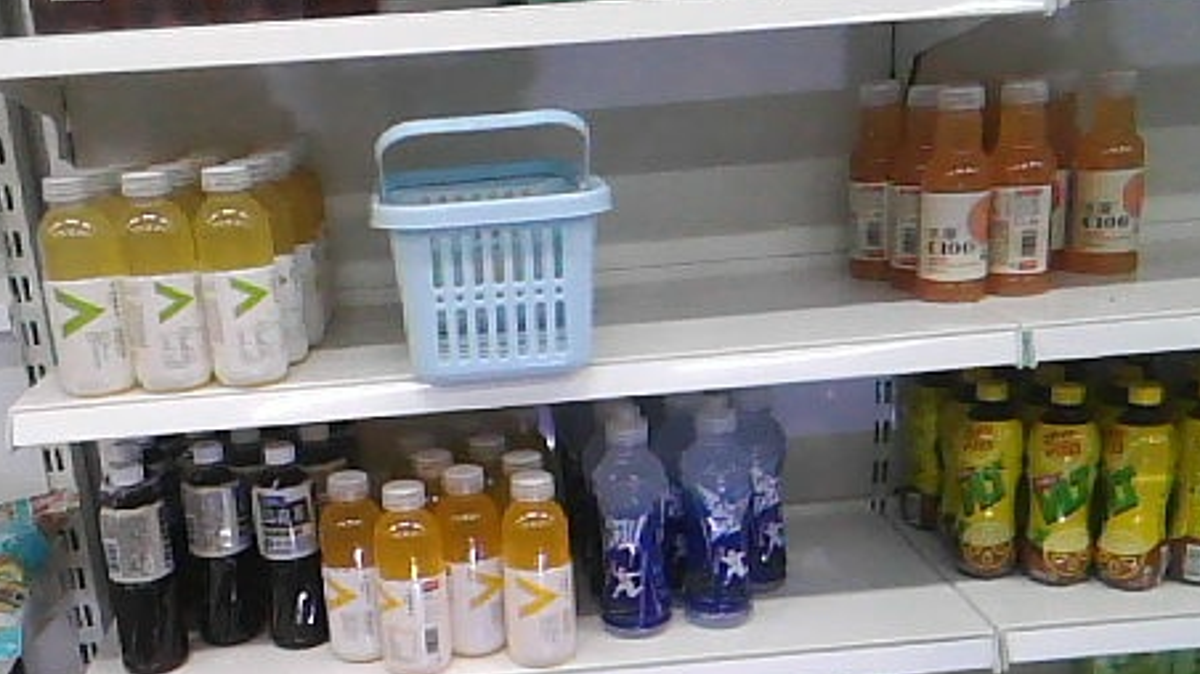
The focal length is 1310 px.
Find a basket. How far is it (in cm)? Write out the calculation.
Position in the image: (489, 237)
Edges: (394, 254), (593, 239)
Apparent span = sqrt((593 - 394)**2 + (254 - 239)**2) = 200 px
True span ~ 16.2 cm
Depth = focal length * true span / apparent span = 1310 * 16.2 / 200 = 106.1 cm
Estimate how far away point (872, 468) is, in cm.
157.2
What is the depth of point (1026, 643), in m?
1.25
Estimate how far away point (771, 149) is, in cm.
143.5
